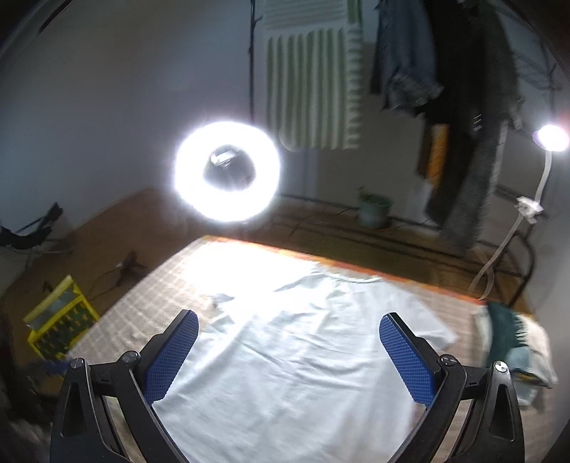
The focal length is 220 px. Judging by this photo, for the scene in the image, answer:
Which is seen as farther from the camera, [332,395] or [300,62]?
[300,62]

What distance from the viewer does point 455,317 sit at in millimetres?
359

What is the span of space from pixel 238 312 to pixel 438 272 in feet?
3.387

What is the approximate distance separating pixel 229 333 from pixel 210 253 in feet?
1.043

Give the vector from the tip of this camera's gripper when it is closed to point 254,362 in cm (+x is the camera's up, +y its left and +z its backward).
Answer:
(-15.8, 5.2, -18.9)

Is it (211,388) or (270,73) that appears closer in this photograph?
(211,388)

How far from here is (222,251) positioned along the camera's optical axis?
63.2 cm

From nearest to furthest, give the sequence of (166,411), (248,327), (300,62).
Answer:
(166,411) → (248,327) → (300,62)

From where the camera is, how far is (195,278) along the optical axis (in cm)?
52.4

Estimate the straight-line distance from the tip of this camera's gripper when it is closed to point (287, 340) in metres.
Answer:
0.261

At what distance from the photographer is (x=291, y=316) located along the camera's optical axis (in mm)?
401

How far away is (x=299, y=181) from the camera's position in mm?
1442

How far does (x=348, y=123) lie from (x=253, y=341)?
769mm

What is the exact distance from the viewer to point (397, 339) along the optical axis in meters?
0.088

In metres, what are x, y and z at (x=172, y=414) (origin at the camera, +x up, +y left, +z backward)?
(-0.248, 0.164, -0.214)

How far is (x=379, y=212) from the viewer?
2.711 ft

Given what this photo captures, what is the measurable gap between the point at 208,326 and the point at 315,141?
74.6cm

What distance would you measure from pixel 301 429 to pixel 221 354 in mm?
181

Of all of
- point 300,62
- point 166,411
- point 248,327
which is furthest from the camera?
point 300,62

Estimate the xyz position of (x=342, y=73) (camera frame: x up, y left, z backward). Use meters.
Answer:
(0.617, -0.206, -0.602)

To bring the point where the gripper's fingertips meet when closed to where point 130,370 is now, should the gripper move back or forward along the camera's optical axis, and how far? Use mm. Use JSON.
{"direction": "back", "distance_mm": 75}

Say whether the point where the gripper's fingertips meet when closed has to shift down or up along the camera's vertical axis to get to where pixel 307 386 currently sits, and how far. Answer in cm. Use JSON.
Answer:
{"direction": "down", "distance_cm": 17.9}

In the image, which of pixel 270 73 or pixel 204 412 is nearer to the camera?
pixel 204 412

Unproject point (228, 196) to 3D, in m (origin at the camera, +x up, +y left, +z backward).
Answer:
(0.126, 0.155, -0.570)

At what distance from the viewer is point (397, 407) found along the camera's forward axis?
227 mm

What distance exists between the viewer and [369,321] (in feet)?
1.242

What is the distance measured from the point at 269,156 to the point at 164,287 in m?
0.435
